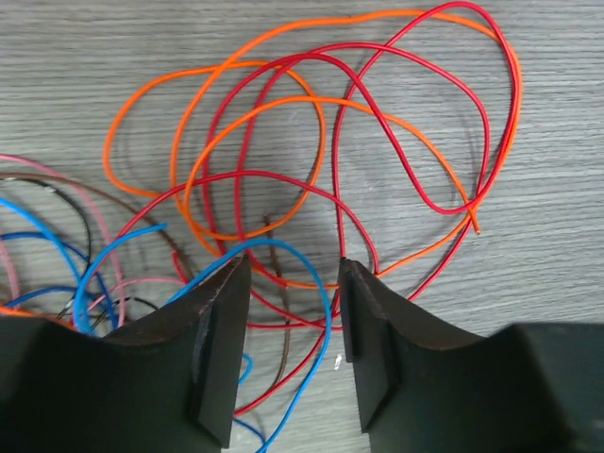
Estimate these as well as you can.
Measure pixel (566, 262) to pixel (195, 54), straight line. I need it in cm.
19.5
How far is pixel (566, 262) beyond pixel (154, 240) as seen from the camera (cm)?
3.6
What distance separates pixel (515, 73) from the camera (cm)?
15.0
